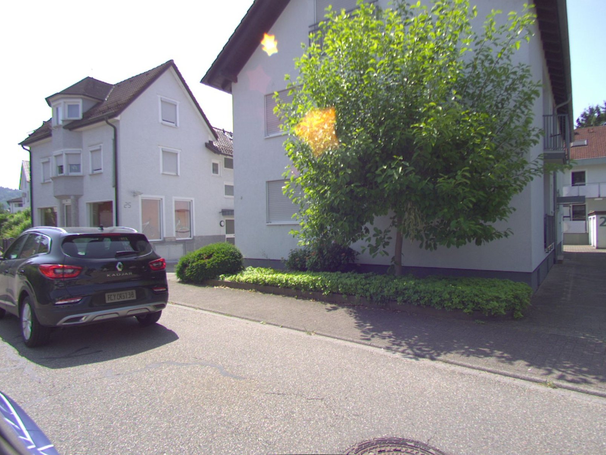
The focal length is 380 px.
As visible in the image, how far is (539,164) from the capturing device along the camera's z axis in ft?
21.5

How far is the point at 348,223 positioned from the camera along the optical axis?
6605mm

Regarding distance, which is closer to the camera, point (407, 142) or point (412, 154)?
point (407, 142)

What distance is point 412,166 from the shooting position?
5.76 metres

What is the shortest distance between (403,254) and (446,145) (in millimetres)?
3986

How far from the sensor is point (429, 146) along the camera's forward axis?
20.7 feet

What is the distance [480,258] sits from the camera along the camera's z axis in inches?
330

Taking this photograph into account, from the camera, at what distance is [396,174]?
583 centimetres

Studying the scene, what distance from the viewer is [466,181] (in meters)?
5.94

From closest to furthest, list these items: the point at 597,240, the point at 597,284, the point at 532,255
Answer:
the point at 532,255, the point at 597,284, the point at 597,240

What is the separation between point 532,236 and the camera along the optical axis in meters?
7.78

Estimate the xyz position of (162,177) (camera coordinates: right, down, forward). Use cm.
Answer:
(-721, -251, 1965)

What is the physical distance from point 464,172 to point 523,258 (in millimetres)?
3357

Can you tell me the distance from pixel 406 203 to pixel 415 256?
328 cm

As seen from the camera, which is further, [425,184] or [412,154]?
[412,154]

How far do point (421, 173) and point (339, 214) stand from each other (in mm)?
1816

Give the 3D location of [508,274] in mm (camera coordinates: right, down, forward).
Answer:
(4460, 991, 8055)

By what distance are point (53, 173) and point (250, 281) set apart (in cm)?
1835

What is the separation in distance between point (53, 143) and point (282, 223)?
17.2 meters

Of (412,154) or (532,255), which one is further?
(532,255)

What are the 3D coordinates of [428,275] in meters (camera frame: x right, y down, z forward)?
(2.50, 0.93, 7.39)

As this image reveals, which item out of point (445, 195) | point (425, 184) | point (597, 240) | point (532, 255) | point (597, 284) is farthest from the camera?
point (597, 240)

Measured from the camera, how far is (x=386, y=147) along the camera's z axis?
6.37m
